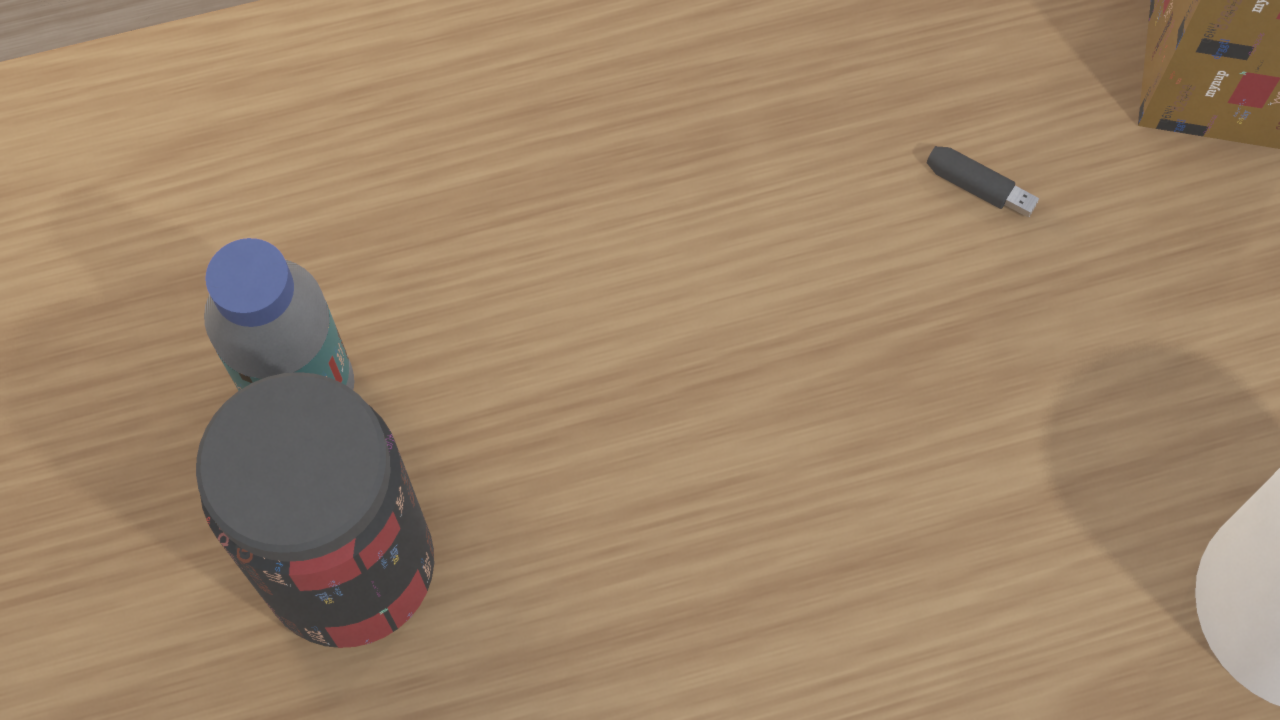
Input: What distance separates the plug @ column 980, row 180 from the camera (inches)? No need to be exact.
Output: About 32 inches
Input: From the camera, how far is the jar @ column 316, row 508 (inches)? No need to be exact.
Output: About 24 inches
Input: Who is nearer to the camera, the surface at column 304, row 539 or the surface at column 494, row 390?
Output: The surface at column 304, row 539
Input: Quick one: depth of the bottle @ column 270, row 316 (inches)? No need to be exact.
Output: About 27 inches
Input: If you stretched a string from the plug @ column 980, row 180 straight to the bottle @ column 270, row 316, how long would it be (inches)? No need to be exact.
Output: About 12 inches
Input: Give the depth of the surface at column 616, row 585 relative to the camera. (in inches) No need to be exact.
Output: About 29 inches
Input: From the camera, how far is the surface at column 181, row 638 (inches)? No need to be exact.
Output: About 29 inches
